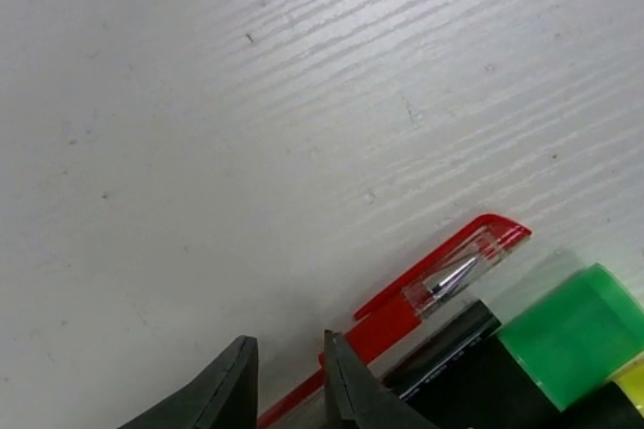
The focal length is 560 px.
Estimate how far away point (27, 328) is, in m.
0.170
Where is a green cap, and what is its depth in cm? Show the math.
Position in the image: (585, 330)
Opposite edges: (527, 375), (629, 295)
Span in the image = √((629 - 527)² + (375 - 295)²) = 130 px
True span ≈ 3.2 cm
Depth = focal length · true span / span in the image = 560 · 3.2 / 130 = 13.8 cm
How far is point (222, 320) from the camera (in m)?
0.164
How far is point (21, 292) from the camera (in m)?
0.168
